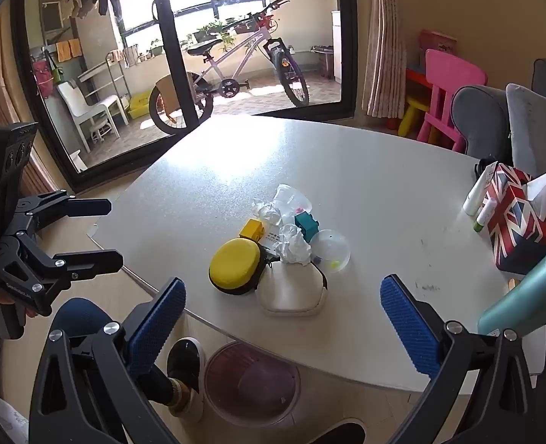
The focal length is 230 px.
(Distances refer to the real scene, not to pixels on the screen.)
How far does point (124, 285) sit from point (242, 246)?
85.8 centimetres

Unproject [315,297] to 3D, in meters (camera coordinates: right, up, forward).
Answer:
(0.048, -0.088, 0.258)

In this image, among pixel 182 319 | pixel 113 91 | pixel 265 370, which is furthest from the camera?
pixel 113 91

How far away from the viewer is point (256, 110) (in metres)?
1.758

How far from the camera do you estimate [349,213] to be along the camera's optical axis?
360 mm

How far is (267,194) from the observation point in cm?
41.3

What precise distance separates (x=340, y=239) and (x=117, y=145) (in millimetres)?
2385

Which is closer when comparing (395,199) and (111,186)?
(395,199)

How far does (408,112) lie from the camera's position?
3.863 ft

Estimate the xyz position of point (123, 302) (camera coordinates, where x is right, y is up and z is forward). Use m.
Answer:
(-0.626, -0.339, 0.787)

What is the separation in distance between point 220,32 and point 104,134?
5.916 ft

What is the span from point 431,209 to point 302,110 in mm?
1353

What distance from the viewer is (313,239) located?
1.062 feet

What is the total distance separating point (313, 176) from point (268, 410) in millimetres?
606

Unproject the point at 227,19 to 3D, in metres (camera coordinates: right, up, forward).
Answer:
(-0.574, 2.372, 1.943)

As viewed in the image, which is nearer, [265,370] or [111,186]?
[265,370]

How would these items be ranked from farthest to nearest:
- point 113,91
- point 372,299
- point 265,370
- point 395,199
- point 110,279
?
point 113,91 > point 110,279 > point 265,370 > point 395,199 > point 372,299

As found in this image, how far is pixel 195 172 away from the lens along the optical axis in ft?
1.621

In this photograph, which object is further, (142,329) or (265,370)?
(265,370)

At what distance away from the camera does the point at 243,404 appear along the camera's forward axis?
1.626 ft

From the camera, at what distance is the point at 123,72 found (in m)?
2.054

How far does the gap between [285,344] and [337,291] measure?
0.306ft

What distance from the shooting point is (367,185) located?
15.65 inches
